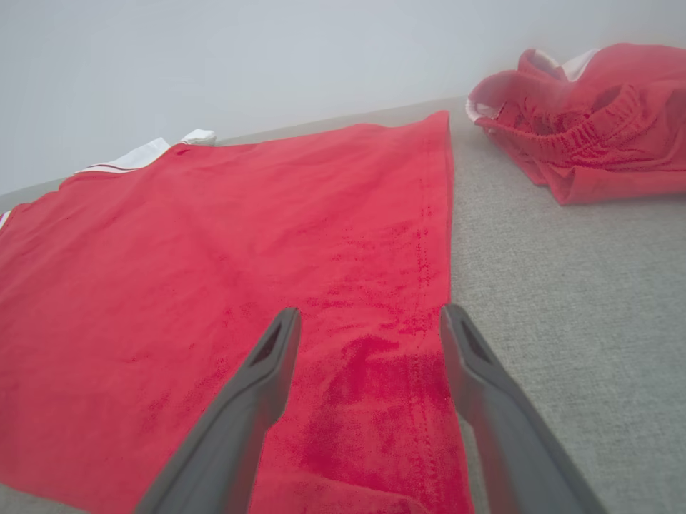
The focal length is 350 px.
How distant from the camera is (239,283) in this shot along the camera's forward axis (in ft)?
0.694

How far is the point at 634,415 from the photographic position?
0.124m

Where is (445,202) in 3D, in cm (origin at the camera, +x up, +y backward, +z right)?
(3.5, -22.6, 6.5)

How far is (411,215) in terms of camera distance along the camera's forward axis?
225 mm

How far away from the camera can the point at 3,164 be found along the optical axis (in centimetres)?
72.5

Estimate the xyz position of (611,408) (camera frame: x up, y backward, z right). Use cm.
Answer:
(-6.0, -12.7, 10.6)

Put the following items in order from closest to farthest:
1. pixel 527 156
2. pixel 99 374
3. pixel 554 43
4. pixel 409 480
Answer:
pixel 409 480 < pixel 99 374 < pixel 527 156 < pixel 554 43

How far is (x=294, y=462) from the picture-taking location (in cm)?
13.2

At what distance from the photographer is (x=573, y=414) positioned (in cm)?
12.8

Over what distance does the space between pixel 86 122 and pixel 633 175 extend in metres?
0.802

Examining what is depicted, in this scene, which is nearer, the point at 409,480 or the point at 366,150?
the point at 409,480

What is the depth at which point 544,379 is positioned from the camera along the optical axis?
0.455 feet

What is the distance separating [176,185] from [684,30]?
732 millimetres

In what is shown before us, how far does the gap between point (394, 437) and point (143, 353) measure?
0.140 metres

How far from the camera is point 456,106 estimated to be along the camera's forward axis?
0.380 m

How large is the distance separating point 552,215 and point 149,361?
238 millimetres

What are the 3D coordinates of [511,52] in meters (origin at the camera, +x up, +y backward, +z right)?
(0.311, -0.541, 0.255)

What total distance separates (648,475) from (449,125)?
30.1 centimetres

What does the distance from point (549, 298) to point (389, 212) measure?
11.0 centimetres

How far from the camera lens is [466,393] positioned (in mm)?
80

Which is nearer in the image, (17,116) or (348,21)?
(348,21)

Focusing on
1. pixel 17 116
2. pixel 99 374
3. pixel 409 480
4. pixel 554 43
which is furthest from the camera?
pixel 17 116

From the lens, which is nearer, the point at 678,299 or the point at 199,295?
the point at 678,299
